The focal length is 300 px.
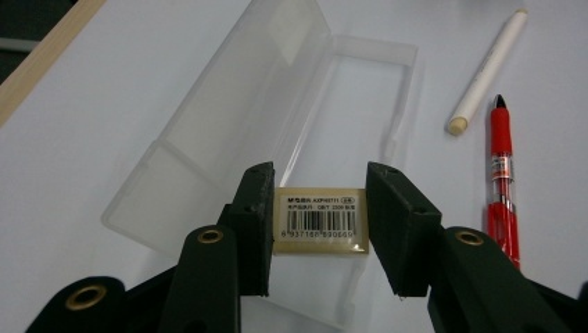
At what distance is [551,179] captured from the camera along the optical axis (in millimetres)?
192

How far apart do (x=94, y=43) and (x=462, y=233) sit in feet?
1.25

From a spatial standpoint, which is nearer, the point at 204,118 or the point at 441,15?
the point at 204,118

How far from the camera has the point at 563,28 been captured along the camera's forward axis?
254mm

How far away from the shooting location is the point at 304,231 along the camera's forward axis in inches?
3.44

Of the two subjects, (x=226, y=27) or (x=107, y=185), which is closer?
(x=107, y=185)

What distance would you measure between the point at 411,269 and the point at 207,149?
0.383ft

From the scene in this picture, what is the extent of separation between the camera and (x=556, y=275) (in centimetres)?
16.5

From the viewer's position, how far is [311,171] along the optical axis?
214mm

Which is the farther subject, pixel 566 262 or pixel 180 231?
pixel 566 262

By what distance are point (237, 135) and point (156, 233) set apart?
7.1 cm

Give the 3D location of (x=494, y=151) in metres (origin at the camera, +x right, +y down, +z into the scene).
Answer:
(0.132, -0.010, 0.196)

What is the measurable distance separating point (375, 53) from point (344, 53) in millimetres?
26

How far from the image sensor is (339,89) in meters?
0.25

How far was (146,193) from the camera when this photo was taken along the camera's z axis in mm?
129

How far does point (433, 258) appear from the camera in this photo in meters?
0.07

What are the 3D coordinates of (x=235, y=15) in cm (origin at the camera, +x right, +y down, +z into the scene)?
(-6.3, -16.0, 31.7)

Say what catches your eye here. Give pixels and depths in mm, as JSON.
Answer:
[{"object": "open pencil case", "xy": [278, 132], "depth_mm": 217}, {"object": "eraser", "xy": [322, 224], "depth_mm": 88}]
